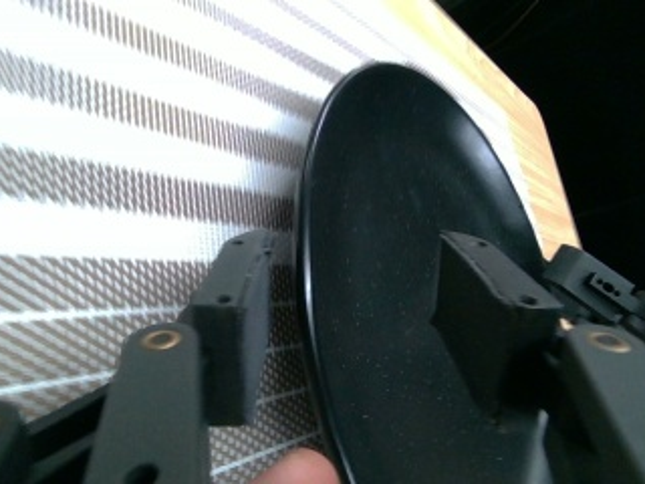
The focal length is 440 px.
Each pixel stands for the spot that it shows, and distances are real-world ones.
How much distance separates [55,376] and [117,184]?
0.045 metres

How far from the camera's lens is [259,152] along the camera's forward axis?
145 mm

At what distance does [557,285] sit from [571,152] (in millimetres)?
997

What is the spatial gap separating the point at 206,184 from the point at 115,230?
0.031 metres

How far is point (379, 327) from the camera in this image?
163mm

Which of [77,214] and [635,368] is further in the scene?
[77,214]

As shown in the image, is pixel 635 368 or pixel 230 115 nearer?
pixel 635 368

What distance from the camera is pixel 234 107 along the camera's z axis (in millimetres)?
142

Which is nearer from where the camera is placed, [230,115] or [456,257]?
[456,257]

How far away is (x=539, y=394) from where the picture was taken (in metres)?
0.074

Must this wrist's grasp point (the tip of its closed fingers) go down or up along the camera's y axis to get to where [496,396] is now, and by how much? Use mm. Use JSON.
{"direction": "down", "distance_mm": 19}

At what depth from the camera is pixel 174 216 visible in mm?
115

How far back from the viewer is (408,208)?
204 millimetres

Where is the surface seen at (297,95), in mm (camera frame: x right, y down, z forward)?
(-10, -57, 169)

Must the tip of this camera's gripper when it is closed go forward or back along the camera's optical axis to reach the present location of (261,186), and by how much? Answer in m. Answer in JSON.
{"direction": "forward", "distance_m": 0.028}

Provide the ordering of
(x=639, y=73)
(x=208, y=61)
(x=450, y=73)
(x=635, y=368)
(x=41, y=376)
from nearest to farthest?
1. (x=635, y=368)
2. (x=41, y=376)
3. (x=208, y=61)
4. (x=450, y=73)
5. (x=639, y=73)

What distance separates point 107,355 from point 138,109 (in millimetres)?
64

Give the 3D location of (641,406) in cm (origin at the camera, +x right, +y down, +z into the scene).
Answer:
(3.9, 2.0, 5.3)

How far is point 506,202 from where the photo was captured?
10.06 inches

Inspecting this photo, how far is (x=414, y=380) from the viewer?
168mm

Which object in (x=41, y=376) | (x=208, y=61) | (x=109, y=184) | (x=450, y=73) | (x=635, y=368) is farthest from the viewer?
(x=450, y=73)

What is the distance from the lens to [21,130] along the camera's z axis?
9.2 centimetres

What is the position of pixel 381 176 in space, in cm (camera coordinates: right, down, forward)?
(2.6, -2.9, 19.4)

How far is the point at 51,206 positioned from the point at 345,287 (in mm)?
90

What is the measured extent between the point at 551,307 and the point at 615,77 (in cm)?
116.5

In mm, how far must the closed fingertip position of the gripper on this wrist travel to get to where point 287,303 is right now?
23

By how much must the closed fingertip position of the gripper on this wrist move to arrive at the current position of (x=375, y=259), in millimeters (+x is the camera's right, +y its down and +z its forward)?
(13, -1, 60)
